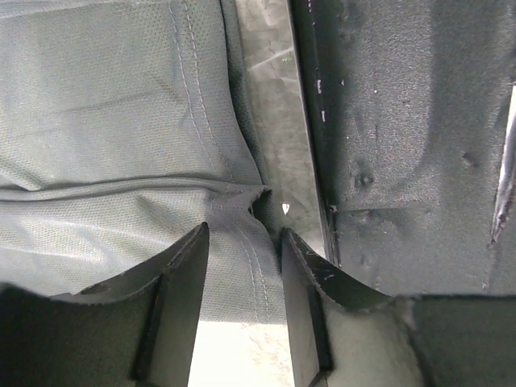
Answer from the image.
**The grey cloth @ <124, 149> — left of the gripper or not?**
Yes

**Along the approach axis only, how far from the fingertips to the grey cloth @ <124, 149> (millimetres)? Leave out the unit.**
27

